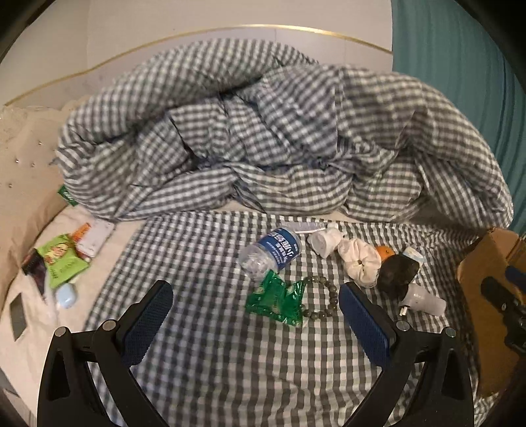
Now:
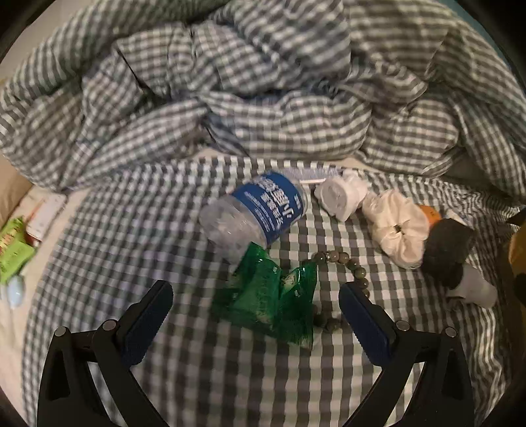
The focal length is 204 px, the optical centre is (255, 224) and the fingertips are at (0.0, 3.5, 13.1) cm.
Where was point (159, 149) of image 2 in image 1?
[202, 202]
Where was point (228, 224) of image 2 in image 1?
[256, 259]
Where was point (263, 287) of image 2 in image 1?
[276, 293]
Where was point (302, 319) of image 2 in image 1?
[296, 311]
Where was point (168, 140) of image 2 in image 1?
[209, 196]
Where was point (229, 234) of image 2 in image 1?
[257, 264]
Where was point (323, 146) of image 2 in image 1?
[315, 206]
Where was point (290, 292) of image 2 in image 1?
[290, 296]
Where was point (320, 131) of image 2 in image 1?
[314, 196]
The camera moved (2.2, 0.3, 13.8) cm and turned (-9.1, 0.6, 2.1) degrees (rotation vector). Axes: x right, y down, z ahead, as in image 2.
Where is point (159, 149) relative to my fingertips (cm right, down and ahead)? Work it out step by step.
Match in image 1: (202, 202)
Lens distortion: too large to triangulate
Depth ≈ 25.8 cm
Right of the camera ≈ -14.0 cm
Down from the camera ≈ -11.0 cm
Offset = (right, down, depth) - fingertips = (-14.0, -11.0, 25.8) - (0.0, 3.5, 13.1) = (-14.0, -14.5, 12.7) cm
Is that point where the fingertips would close? no
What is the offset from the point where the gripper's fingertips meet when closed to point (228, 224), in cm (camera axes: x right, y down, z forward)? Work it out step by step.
Match in image 1: (256, 259)
Lens distortion: too large to triangulate
Depth ≈ 15.9 cm
Right of the camera = (x - centre x) * depth / focal length = (228 - 255) * 15.9 / 204 = -2.1 cm
Down from the camera = (y - centre y) * depth / focal length = (224 - 224) * 15.9 / 204 = 0.0 cm
Offset = (right, down, depth) - fingertips = (-2.1, 0.0, 15.9) - (0.0, 3.5, 13.1) = (-2.1, -3.5, 2.8) cm
Is that point where the fingertips would close? no
